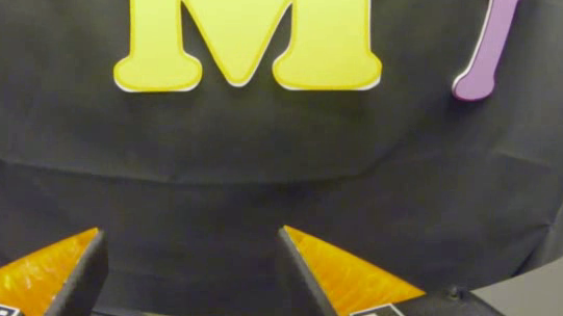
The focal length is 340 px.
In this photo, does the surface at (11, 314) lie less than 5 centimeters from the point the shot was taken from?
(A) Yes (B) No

(B) No

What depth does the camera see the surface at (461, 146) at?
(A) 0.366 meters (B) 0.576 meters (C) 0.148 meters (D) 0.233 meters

(B) 0.576 meters

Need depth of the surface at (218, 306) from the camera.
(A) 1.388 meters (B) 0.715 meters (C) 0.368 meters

(B) 0.715 meters

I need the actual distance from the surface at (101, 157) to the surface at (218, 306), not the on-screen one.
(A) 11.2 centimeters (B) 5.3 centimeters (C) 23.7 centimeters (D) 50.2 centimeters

(D) 50.2 centimeters

